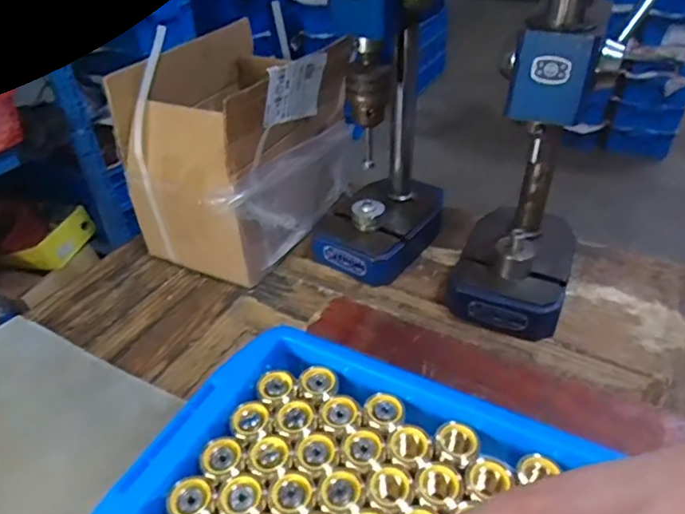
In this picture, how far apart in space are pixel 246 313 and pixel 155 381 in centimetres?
12.9

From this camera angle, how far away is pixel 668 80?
1703 millimetres

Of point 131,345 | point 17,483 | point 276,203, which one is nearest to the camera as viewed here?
point 17,483

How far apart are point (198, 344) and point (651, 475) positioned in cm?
48.9

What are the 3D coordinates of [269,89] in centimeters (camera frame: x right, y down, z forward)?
(-8.0, -18.3, 57.8)

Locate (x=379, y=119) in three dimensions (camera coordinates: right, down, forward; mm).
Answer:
(42, -154, 590)

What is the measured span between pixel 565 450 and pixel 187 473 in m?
0.253

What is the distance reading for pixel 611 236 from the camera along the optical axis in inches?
69.58

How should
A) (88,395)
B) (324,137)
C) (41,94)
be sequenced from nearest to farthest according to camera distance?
1. (88,395)
2. (324,137)
3. (41,94)

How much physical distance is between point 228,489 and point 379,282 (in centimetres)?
36.0

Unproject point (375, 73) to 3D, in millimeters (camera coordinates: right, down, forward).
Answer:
(35, -192, 550)

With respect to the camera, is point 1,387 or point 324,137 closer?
point 1,387

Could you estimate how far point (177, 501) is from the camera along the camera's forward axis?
33.8cm

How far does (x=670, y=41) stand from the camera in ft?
5.204

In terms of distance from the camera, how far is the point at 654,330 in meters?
0.591

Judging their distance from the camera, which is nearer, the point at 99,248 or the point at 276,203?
the point at 276,203

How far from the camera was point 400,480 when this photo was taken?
0.351 m

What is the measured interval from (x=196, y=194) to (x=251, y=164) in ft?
0.286

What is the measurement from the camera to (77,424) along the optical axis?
504 millimetres

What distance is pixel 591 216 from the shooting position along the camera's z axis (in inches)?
69.26

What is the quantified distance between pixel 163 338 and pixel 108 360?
0.060 m

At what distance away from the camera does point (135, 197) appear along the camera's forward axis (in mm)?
656

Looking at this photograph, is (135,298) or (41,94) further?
(41,94)
